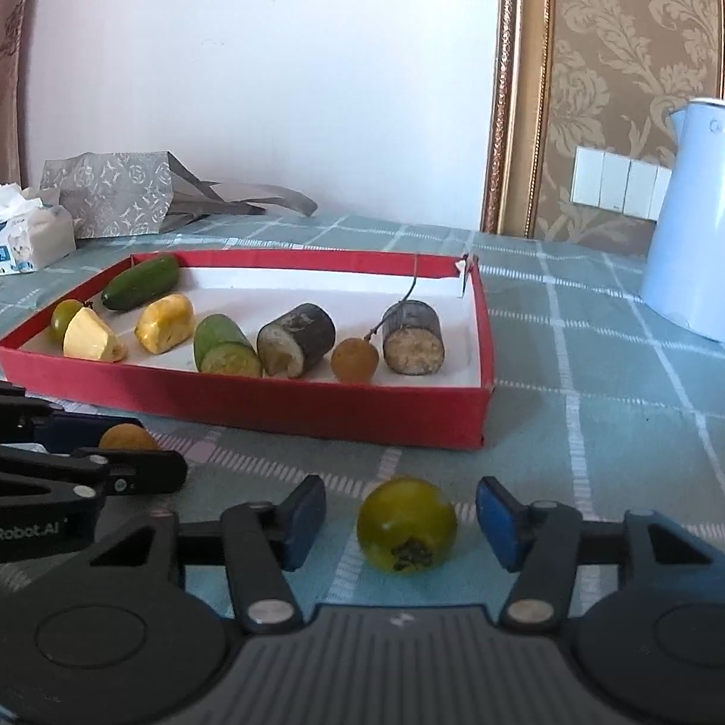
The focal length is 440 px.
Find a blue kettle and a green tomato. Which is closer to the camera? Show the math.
Blue kettle: pixel (716, 278), depth ≈ 33.4 cm
Green tomato: pixel (405, 519), depth ≈ 13.5 cm
Compare the depths: 13.5 < 33.4
Answer: green tomato
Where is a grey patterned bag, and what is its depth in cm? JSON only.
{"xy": [115, 194], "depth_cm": 50.4}
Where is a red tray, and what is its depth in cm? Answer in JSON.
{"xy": [442, 411], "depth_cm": 19.4}
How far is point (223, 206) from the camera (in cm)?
62.7
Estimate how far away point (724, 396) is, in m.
0.26
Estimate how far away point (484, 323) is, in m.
0.25
